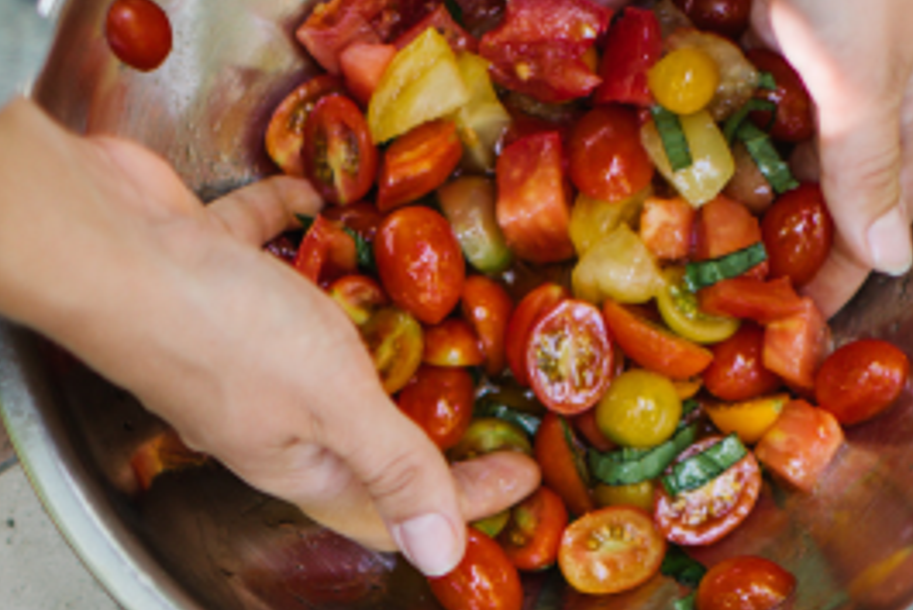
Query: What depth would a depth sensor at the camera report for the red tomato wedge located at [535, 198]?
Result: 21 inches
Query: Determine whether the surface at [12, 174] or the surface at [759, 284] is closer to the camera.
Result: the surface at [12, 174]
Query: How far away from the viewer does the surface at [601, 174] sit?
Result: 21 inches
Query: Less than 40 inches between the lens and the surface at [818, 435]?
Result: yes
